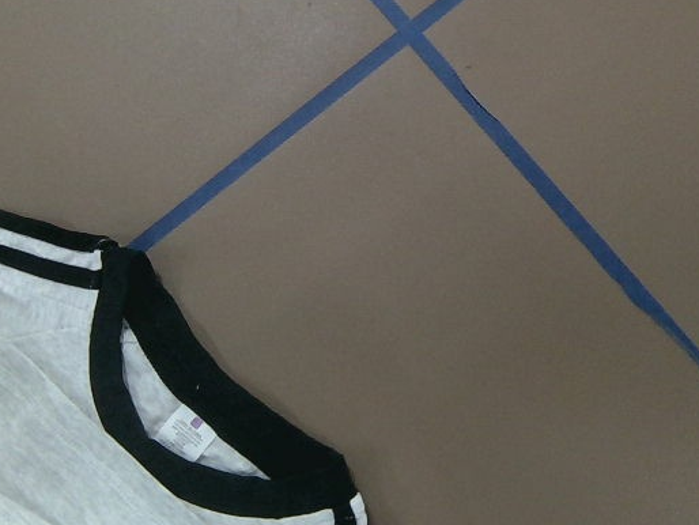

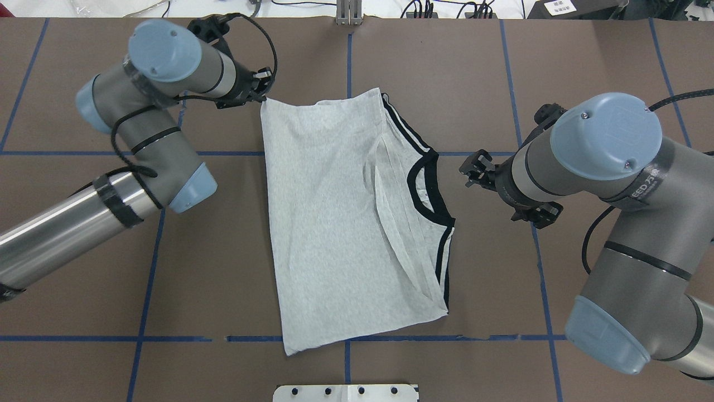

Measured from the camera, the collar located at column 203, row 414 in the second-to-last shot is 34 centimetres away.
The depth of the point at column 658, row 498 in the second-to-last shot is 31 centimetres.
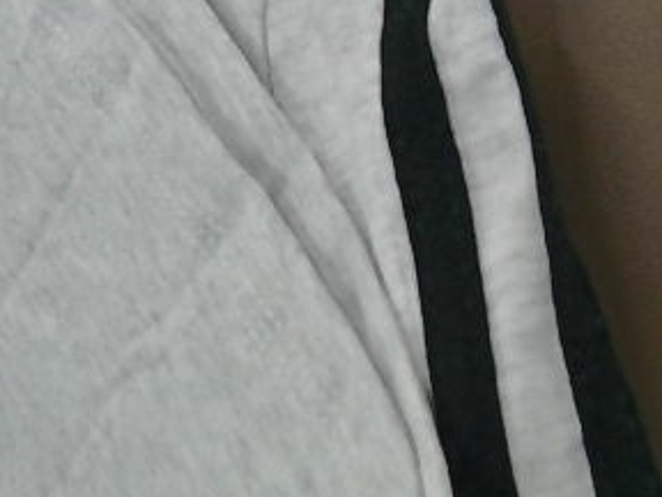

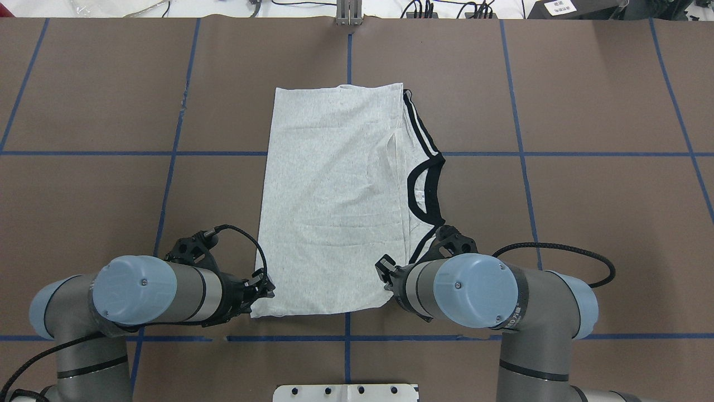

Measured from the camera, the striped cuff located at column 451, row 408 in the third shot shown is 20 centimetres away.
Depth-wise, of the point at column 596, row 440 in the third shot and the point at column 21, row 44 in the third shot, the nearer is the point at column 596, row 440 in the third shot.
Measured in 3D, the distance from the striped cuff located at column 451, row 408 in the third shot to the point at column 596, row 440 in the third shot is 3 centimetres.
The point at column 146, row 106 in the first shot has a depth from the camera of 37 centimetres.
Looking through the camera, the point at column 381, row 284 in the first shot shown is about 34 centimetres away.
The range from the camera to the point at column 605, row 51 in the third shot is 20 centimetres.
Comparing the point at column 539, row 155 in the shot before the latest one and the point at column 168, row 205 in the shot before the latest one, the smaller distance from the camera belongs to the point at column 539, row 155 in the shot before the latest one.
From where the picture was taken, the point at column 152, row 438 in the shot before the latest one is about 23 centimetres away.
